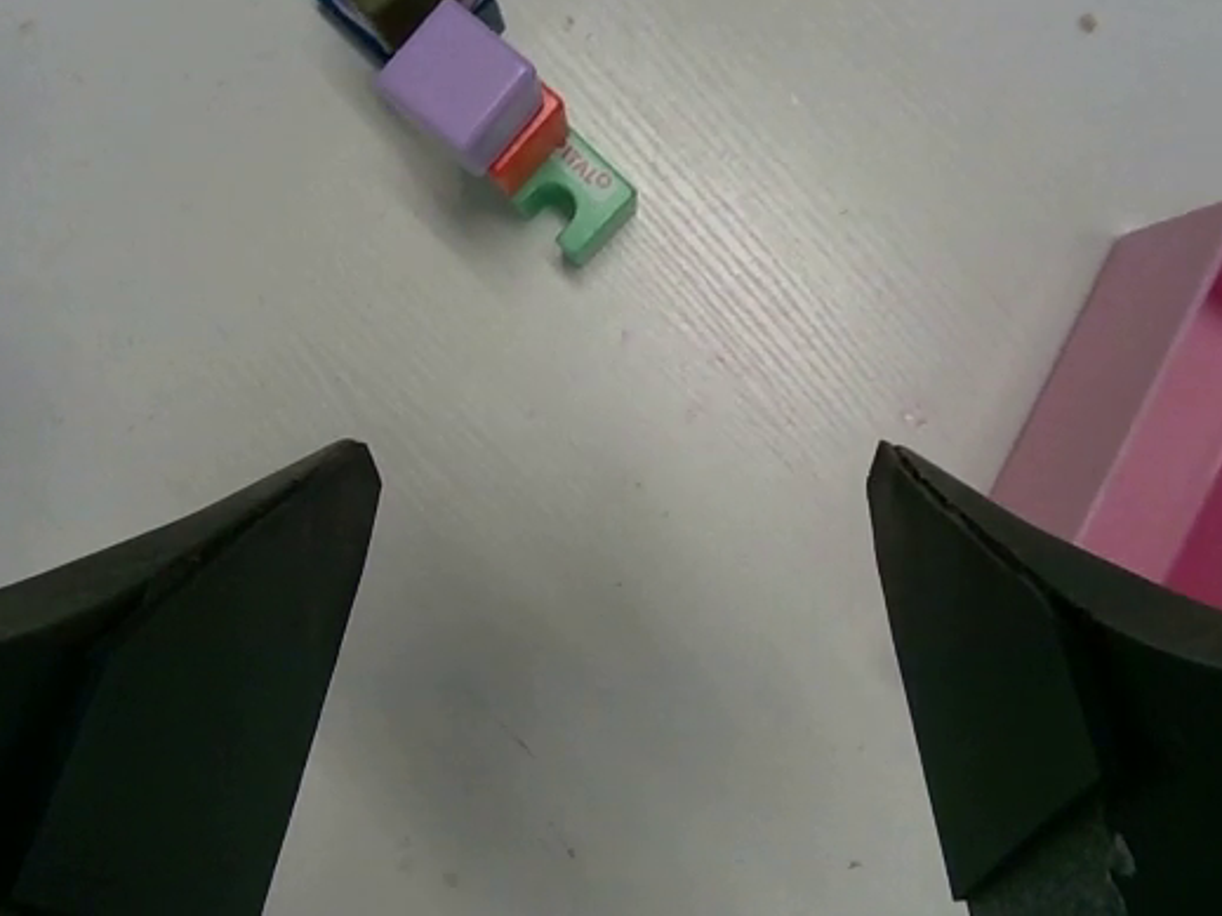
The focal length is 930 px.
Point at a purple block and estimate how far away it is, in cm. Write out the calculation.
Pixel: (457, 78)
Edge pixels: (410, 40), (518, 134)
Apparent size = √((518 − 410)² + (134 − 40)²) = 143 px
Actual size ≈ 3.7 cm
Distance = focal length × actual size / apparent size = 930 × 3.7 / 143 = 24.1 cm
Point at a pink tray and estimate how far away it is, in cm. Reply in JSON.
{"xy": [1211, 434], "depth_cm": 32.7}
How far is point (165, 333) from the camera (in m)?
0.317
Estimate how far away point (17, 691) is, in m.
0.068
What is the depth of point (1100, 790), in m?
0.074
